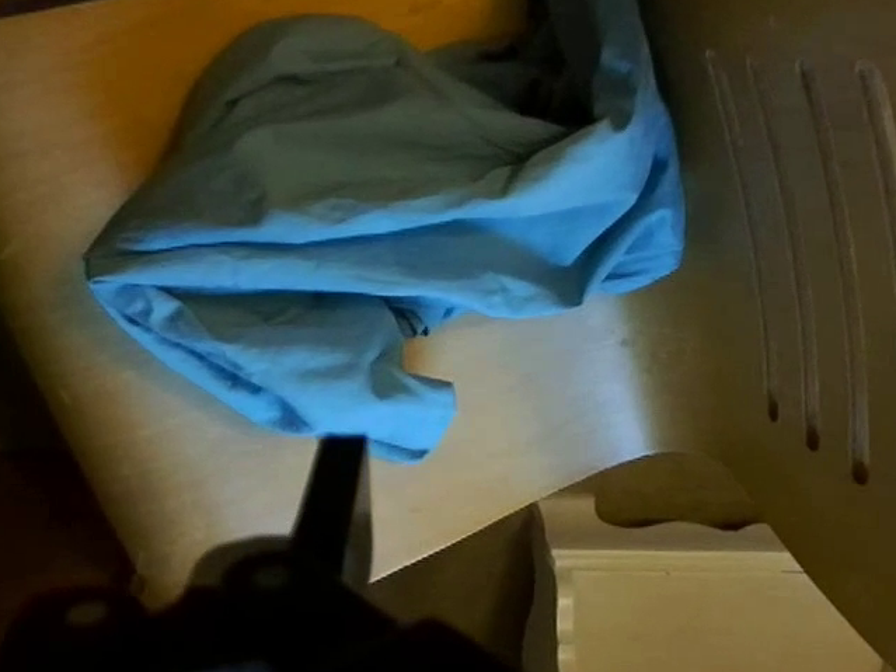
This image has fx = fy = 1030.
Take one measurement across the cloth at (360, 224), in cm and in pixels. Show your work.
Real size ≈ 30.4 cm
Endpoints: (171, 367), (638, 17)
Apparent size = √((638 − 171)² + (367 − 17)²) = 584 px
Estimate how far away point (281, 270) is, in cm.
51.6
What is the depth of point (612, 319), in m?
0.67
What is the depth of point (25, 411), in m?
1.03
